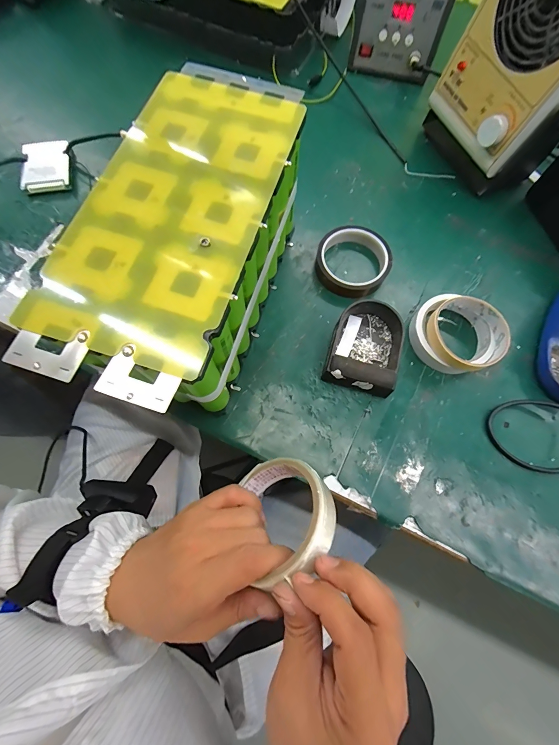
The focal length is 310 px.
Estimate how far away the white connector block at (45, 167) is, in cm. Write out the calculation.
Edges: (45, 141), (45, 193)
Actual size: about 7.2 cm
Size in pixels = 193 - 141 = 52 px
Depth = focal length * actual size / size in pixels = 310 * 7.2 / 52 = 42.9 cm
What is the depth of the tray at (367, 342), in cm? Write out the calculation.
Edges: (378, 300), (354, 388)
Actual size: about 10.3 cm
Size in pixels = sqrt((378 - 354)^2 + (388 - 300)^2) = 91 px
Depth = focal length * actual size / size in pixels = 310 * 10.3 / 91 = 35.1 cm
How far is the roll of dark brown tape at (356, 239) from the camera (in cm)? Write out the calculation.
Edges: (315, 262), (392, 262)
Actual size: about 9.8 cm
Size in pixels = 392 - 315 = 77 px
Depth = focal length * actual size / size in pixels = 310 * 9.8 / 77 = 39.5 cm
